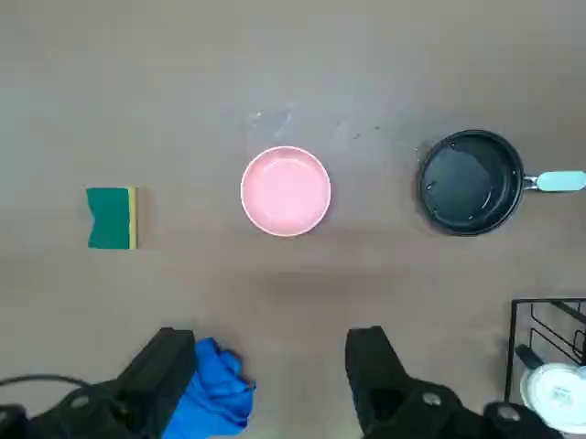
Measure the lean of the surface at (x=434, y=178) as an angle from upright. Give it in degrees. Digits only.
89

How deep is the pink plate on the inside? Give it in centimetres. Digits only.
3.9

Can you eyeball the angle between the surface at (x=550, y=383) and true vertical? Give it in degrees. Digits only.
84

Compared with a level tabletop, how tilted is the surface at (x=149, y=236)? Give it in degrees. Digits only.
0

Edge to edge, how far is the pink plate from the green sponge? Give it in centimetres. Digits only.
18.0

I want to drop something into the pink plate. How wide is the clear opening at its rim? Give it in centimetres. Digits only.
12.7

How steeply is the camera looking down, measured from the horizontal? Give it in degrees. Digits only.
81

